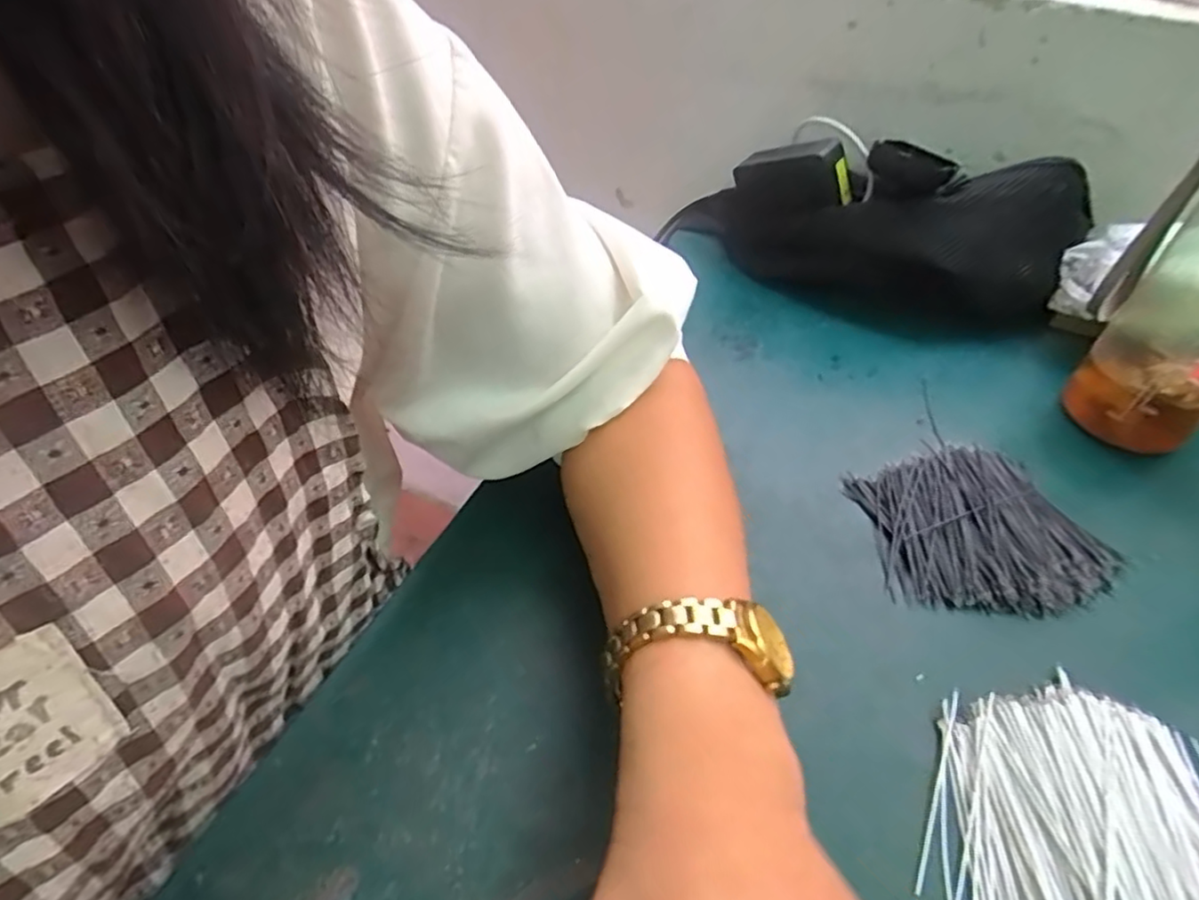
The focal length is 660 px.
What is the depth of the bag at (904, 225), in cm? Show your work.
Opposite edges: (683, 208), (1070, 247)
True size ~ 29.5 cm
Apparent size = sqrt((1070 - 683)**2 + (247 - 208)**2) = 389 px
Distance from the camera = focal length * true size / apparent size = 660 * 29.5 / 389 = 50.1 cm
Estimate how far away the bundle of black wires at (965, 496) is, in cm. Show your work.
Opposite edges: (922, 390), (1125, 566)
True size ~ 14.0 cm
Apparent size = sqrt((1125 - 922)**2 + (566 - 390)**2) = 269 px
Distance from the camera = focal length * true size / apparent size = 660 * 14.0 / 269 = 34.3 cm
